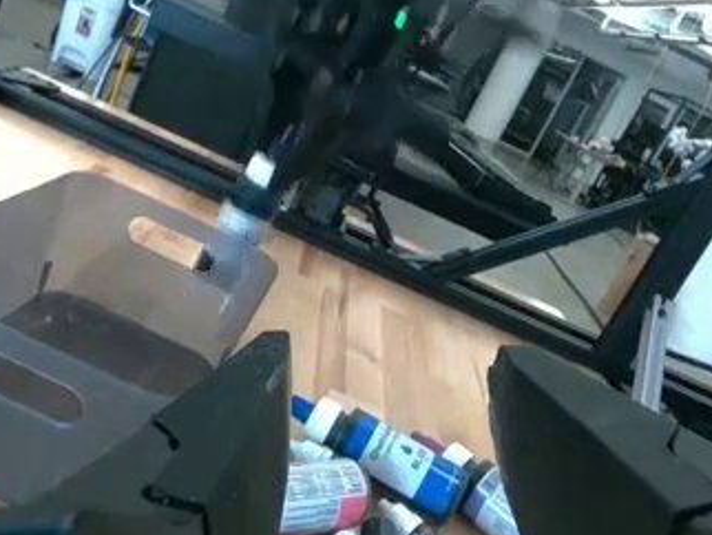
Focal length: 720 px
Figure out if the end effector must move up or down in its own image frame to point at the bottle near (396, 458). down
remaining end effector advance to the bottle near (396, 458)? 0.239 m
